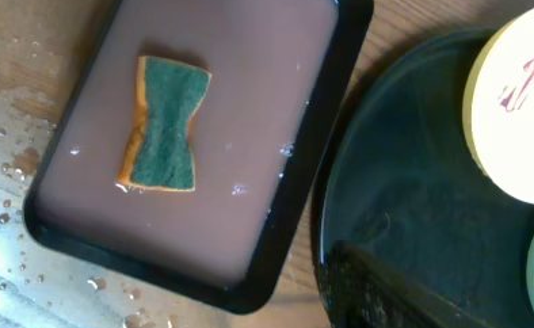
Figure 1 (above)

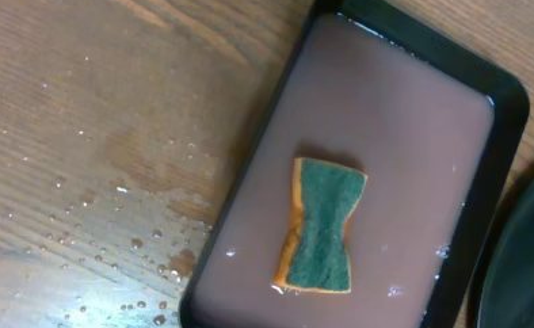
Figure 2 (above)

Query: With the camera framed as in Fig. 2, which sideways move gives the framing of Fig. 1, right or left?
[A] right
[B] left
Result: A
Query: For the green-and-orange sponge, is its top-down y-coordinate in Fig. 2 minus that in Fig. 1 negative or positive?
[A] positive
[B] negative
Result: A
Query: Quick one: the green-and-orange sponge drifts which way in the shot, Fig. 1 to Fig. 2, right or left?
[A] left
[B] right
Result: B
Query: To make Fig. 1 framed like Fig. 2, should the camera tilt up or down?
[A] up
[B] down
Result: A
